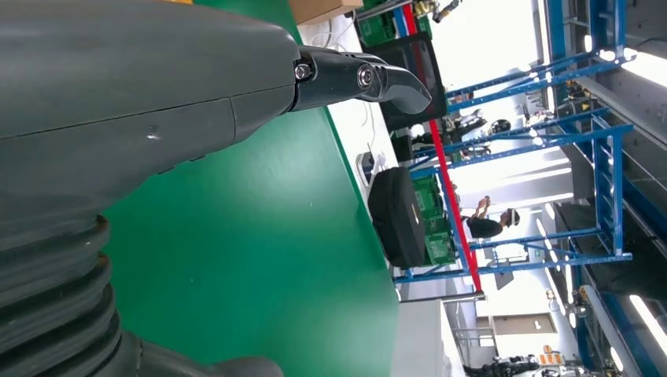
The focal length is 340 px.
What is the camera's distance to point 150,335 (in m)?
0.283
